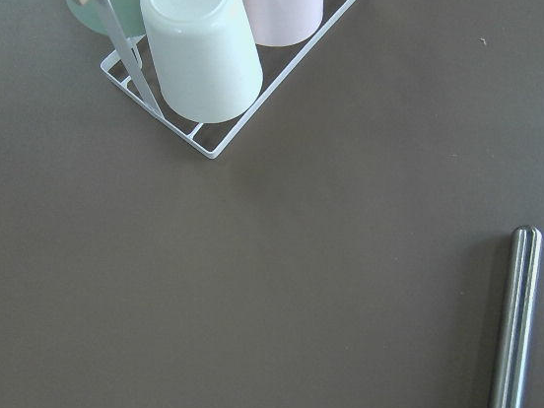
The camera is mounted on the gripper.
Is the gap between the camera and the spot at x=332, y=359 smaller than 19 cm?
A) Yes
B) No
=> B)
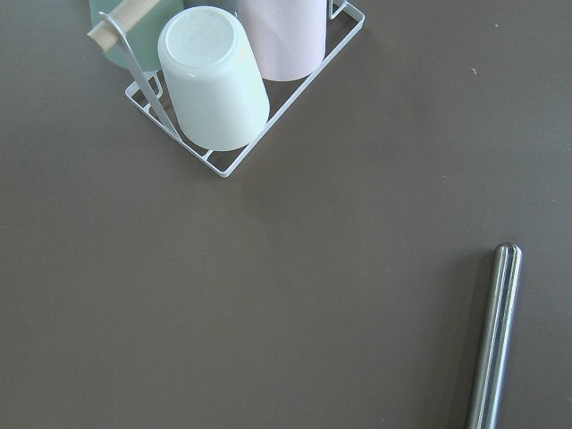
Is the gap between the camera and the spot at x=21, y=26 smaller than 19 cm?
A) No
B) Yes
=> A)
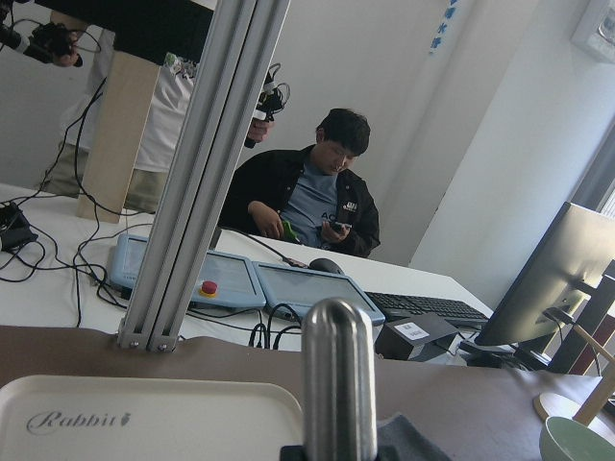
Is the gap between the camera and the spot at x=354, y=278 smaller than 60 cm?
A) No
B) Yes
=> A)
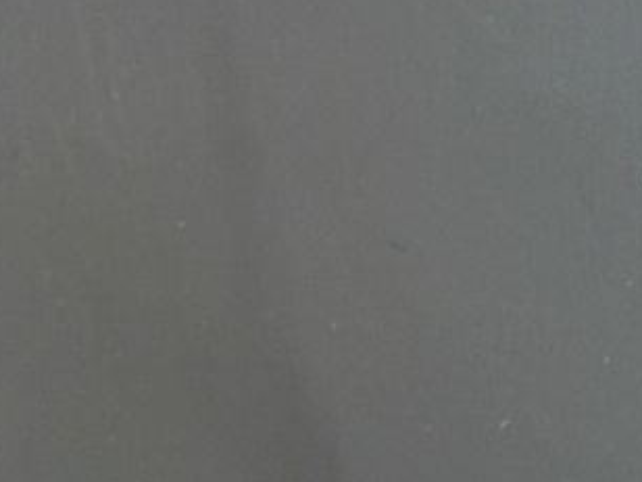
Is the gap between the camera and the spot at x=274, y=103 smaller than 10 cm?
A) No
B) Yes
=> A)
